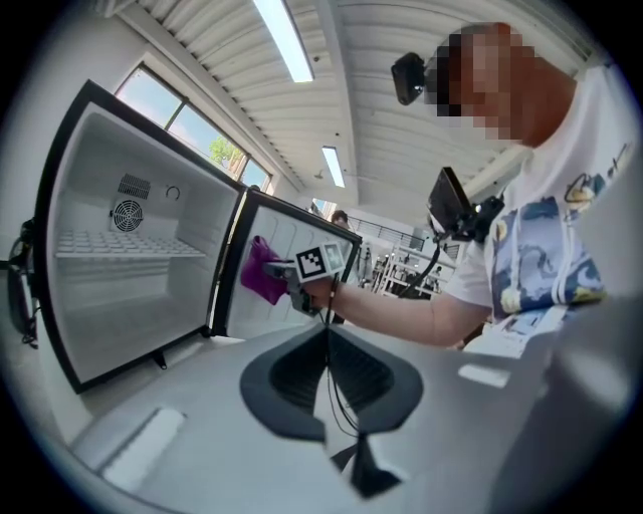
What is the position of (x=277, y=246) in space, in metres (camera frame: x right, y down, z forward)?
(-0.136, -0.020, 0.421)

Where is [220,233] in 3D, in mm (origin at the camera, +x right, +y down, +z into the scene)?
(-280, -54, 354)

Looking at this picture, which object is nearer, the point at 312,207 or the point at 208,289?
the point at 208,289

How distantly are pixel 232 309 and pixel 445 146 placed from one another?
245.4 centimetres

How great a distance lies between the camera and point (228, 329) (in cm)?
35.7

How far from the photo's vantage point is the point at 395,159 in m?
1.978

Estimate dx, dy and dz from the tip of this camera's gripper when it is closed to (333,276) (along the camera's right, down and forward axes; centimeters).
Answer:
(0.8, -0.7, 19.1)

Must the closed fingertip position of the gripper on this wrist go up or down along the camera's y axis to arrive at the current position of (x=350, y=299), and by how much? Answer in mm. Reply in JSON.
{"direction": "down", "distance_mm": 42}

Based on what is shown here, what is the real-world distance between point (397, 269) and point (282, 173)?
3.653m

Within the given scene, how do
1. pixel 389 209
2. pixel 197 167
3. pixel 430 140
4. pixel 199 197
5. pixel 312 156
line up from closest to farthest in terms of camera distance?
1. pixel 197 167
2. pixel 199 197
3. pixel 430 140
4. pixel 312 156
5. pixel 389 209

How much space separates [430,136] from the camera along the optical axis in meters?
1.292

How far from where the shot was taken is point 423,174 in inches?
79.72

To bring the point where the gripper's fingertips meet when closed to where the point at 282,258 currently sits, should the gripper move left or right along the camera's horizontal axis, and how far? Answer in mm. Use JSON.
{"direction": "left", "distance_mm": 132}

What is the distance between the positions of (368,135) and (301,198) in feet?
9.035

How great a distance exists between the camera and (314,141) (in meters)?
2.204

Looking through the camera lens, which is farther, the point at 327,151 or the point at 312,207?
the point at 312,207

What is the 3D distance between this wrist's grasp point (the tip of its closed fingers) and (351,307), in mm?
202

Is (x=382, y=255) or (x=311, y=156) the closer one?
(x=311, y=156)

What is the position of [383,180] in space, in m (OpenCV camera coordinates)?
(1.137, -1.440, 2.676)

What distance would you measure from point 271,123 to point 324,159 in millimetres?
1158

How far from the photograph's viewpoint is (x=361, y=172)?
2.707m

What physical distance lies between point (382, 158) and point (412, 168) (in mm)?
509

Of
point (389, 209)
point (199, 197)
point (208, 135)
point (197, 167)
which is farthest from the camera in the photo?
point (389, 209)

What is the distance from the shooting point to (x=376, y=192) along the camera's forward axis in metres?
3.271

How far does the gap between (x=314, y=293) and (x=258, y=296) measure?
20.4 cm

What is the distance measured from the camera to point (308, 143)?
90.40 inches

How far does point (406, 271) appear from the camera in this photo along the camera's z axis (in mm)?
3376
